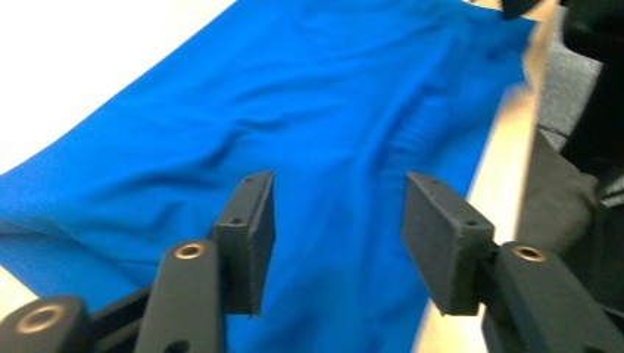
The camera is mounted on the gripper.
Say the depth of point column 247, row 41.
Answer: 0.233 m.
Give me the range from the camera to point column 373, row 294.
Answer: 0.145 m.
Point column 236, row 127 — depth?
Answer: 0.193 m.
